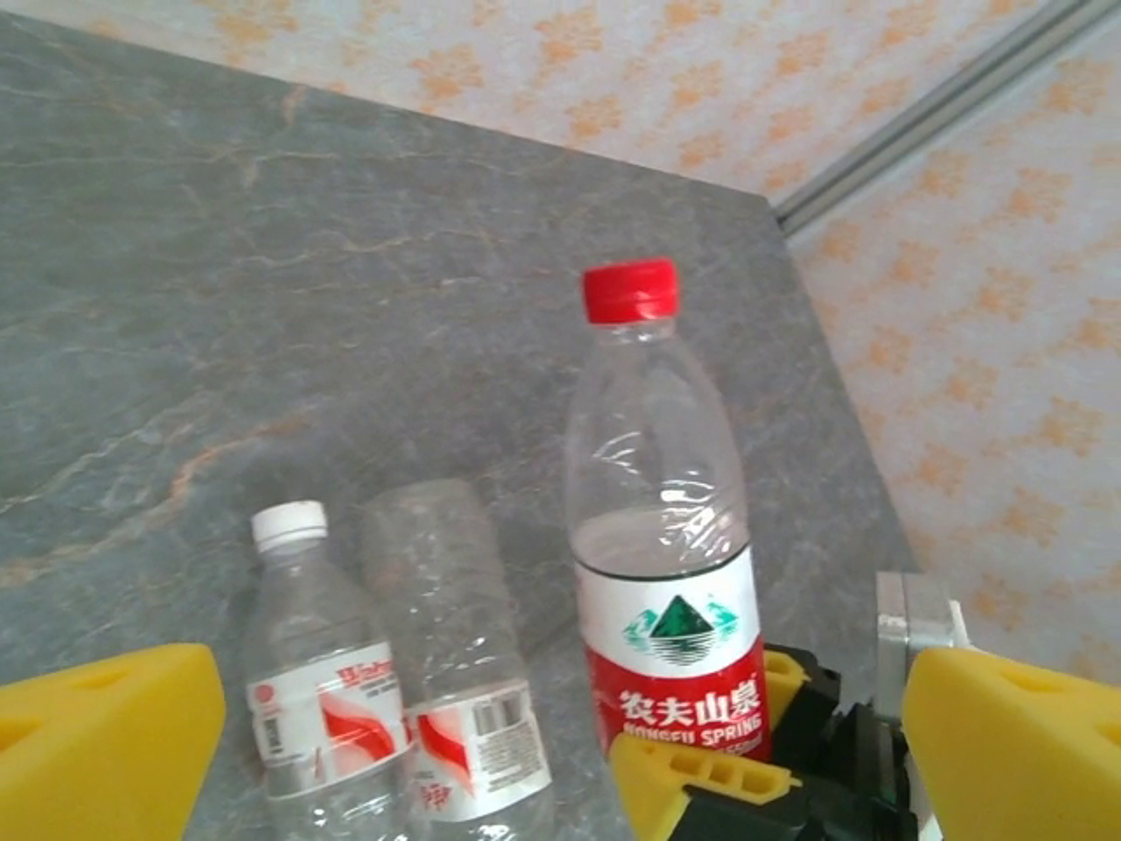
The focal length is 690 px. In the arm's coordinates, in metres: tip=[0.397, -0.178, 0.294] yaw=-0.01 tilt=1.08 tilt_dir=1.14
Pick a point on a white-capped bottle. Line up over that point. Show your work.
White-capped bottle: at (321, 678)
Going straight down, the gripper lands at: (177, 751)
Offset right in the image ≈ 0.037 m
Offset up in the image ≈ 0.026 m
Image right, in the arm's axes = (cos(yaw), sin(yaw)) = (cos(-0.01), sin(-0.01)) = (1.000, -0.010)
Image up, in the arm's axes = (-sin(yaw), cos(yaw)) = (0.010, 1.000)
Move = offset right * image right + offset up * image up = 0.037 * (1.000, -0.010) + 0.026 * (0.010, 1.000) = (0.037, 0.026) m
Goal = tip + move = (0.397, -0.178) + (0.037, 0.026) = (0.434, -0.152) m
Length of the move = sqrt(0.037^2 + 0.026^2) = 0.045 m
Lined up to begin with (within 0.02 m)? 0.045 >= 0.02, so no
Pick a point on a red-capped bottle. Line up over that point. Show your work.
Red-capped bottle: at (655, 503)
Going straight down, the gripper lands at: (177, 751)
Offset right in the image ≈ 0.097 m
Offset up in the image ≈ 0.072 m
Image right, in the arm's axes = (cos(yaw), sin(yaw)) = (cos(-0.01), sin(-0.01)) = (1.000, -0.010)
Image up, in the arm's axes = (-sin(yaw), cos(yaw)) = (0.010, 1.000)
Move = offset right * image right + offset up * image up = 0.097 * (1.000, -0.010) + 0.072 * (0.010, 1.000) = (0.098, 0.071) m
Goal = tip + move = (0.397, -0.178) + (0.098, 0.071) = (0.495, -0.107) m
Length of the move = sqrt(0.098^2 + 0.071^2) = 0.121 m
Lined up to begin with (within 0.02 m)? 0.121 >= 0.02, so no
